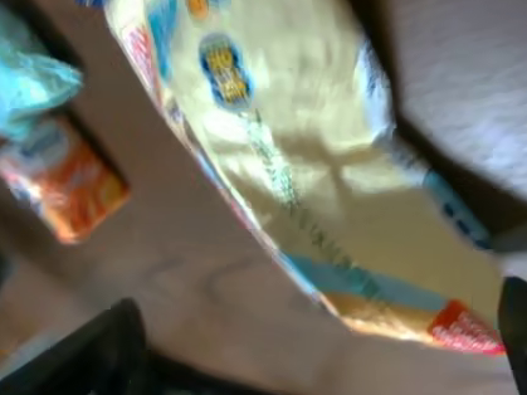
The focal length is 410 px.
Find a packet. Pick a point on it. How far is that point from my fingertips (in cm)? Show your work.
Where the fingertips would meet: pixel (307, 321), depth ≈ 9.5 cm
Packet: pixel (55, 174), depth ≈ 25.8 cm
Ahead = object depth - fingertip depth = 25.8 - 9.5 = 16.3 cm
Right of the fingertips ≈ -16.0 cm
Down from the fingertips ≈ -3.3 cm
Distance = √(ahead² + right² + down²) = √(16.3² + (-16.0)² + (-3.3)²) = 23.1 cm
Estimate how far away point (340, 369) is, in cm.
32.6
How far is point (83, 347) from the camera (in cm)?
7.2
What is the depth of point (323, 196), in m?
0.145
